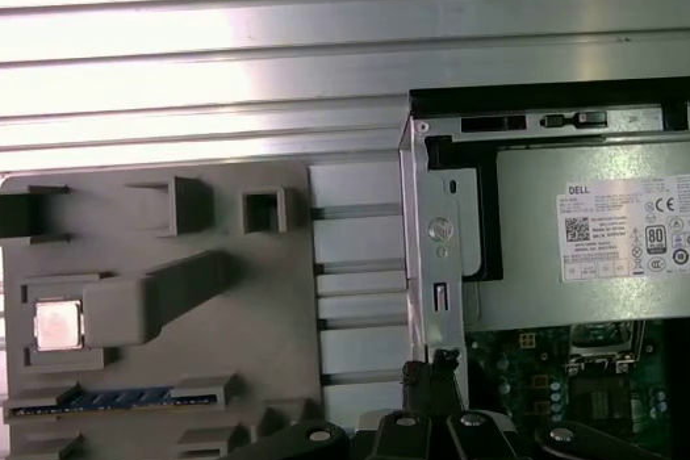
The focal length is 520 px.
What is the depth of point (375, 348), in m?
0.375
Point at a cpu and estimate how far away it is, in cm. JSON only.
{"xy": [61, 323], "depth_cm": 35.2}
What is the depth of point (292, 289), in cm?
37.0
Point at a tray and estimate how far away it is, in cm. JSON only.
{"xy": [176, 346], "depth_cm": 36.7}
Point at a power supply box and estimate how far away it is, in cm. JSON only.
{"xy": [622, 233], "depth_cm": 22.2}
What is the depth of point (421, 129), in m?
0.212
